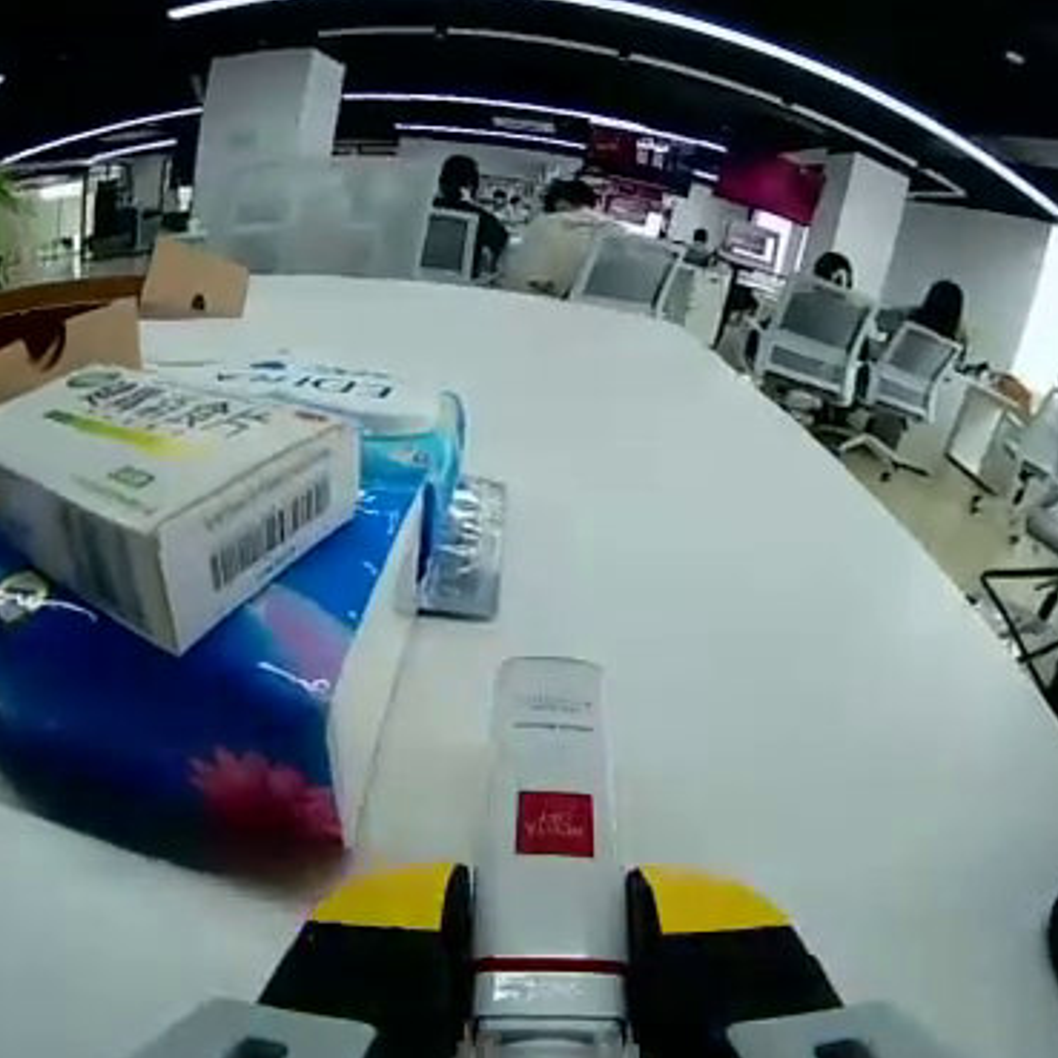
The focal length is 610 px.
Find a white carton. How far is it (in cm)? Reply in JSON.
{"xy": [150, 488], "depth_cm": 9.6}
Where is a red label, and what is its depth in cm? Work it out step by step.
Position in the image: (549, 832)
Edges: (517, 822), (592, 822)
Size in pixels = 592 - 517 = 75 px
Physical size ≈ 1.4 cm
Depth = focal length · physical size / size in pixels = 610 · 1.4 / 75 = 11.4 cm
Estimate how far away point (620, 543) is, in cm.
28.4
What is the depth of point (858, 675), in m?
0.23
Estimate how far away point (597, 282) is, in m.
2.17
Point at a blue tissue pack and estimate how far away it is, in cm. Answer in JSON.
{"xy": [179, 689], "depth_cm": 10.6}
